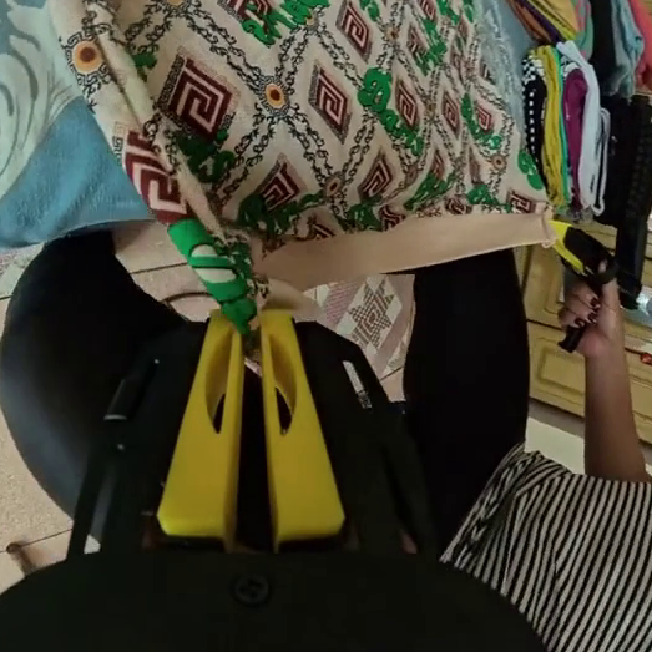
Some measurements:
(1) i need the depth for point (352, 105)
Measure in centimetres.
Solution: 32.6 cm
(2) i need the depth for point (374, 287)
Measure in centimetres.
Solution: 177.2 cm
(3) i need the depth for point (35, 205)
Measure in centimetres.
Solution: 16.1 cm
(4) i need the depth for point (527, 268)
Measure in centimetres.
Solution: 201.0 cm
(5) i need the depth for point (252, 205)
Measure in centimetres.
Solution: 28.9 cm
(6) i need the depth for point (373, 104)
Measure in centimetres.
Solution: 34.8 cm
